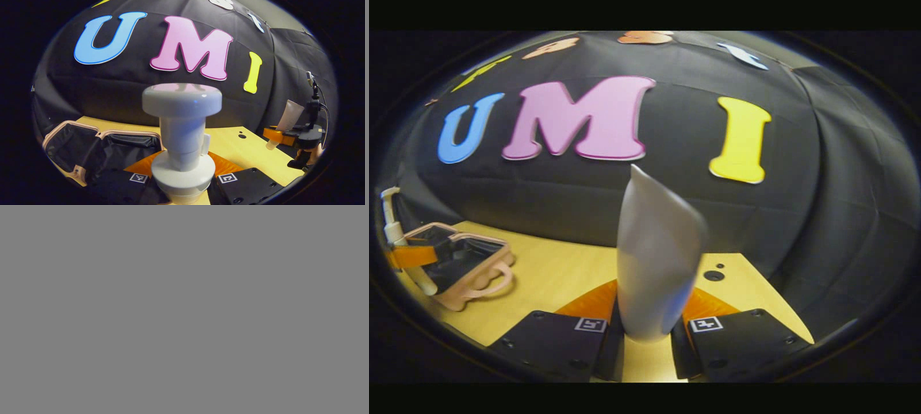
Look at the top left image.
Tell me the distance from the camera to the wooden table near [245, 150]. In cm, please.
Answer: 41.5cm.
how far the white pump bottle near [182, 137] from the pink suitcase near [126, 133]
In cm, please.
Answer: 37.5cm.
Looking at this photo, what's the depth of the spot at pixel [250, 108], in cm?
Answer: 61.2cm.
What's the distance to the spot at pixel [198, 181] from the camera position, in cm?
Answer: 6.2cm.
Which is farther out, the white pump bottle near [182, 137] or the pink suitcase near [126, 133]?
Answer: The pink suitcase.
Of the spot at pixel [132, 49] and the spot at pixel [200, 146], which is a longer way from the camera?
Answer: The spot at pixel [132, 49].
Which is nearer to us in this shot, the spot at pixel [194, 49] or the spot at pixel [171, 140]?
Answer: The spot at pixel [171, 140].
